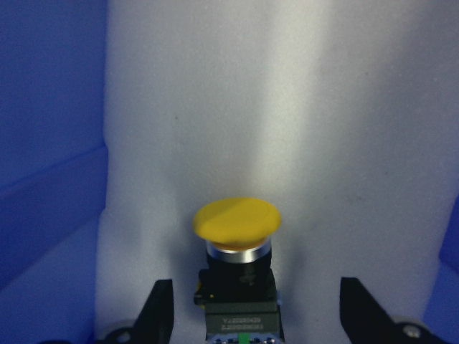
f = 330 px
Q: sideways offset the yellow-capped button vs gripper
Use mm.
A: left: 9
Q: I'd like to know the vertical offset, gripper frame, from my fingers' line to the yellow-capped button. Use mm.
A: up: 37
